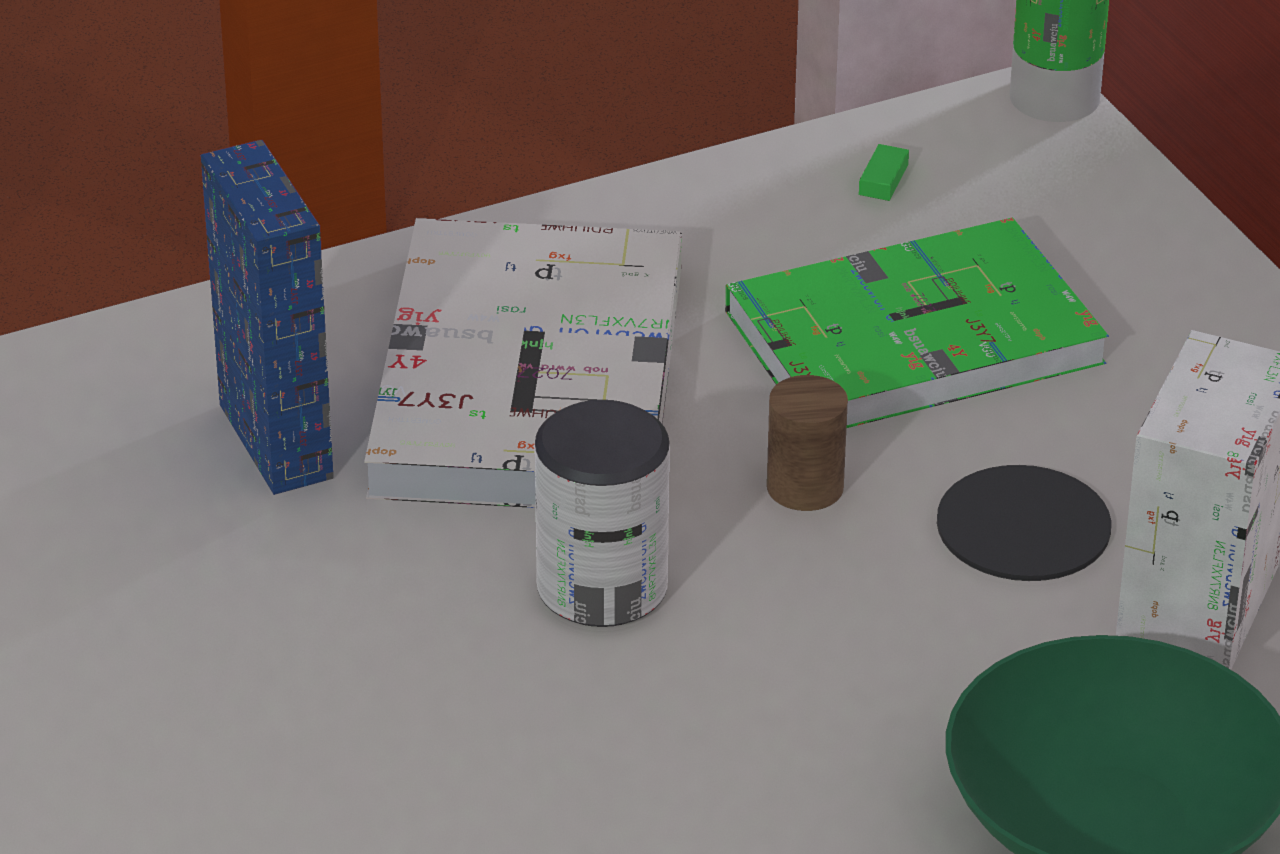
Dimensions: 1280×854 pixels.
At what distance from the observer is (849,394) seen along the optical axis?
2.38 meters

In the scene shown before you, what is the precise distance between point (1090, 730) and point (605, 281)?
0.47m

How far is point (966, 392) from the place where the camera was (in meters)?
2.42

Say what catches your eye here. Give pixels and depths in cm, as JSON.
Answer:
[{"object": "bowl", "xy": [1116, 750], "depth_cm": 216.5}]

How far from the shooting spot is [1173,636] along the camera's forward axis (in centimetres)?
221.9

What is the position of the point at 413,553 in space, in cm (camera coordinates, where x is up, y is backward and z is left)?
(-7.2, -230.0, 12.9)

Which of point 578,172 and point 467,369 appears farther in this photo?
point 578,172

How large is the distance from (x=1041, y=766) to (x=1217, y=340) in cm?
25.8

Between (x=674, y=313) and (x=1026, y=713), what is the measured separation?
0.42 m

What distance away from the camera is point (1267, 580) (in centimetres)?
226.8

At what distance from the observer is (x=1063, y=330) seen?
243.4cm

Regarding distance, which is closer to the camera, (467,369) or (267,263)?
(267,263)

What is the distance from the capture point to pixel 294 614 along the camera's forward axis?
225.8 centimetres

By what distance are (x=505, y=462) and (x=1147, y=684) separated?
401 millimetres

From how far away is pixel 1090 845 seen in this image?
83.08 inches

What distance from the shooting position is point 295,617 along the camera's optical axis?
2256mm

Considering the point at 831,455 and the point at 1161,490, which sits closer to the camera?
the point at 1161,490

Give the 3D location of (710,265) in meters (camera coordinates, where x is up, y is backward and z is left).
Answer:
(0.101, -2.521, -0.044)
